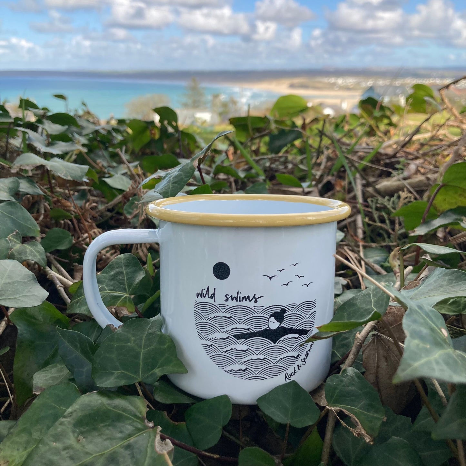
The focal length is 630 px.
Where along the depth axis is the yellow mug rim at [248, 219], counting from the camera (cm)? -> Approximately 26.4cm
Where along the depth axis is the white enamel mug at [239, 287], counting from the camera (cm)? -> Approximately 27.1cm
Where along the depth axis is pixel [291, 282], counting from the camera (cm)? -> Approximately 27.5cm
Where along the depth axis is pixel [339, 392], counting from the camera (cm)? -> Approximately 27.6cm
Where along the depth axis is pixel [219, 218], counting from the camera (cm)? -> Approximately 26.6cm
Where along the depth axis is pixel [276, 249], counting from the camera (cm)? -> Approximately 27.0cm
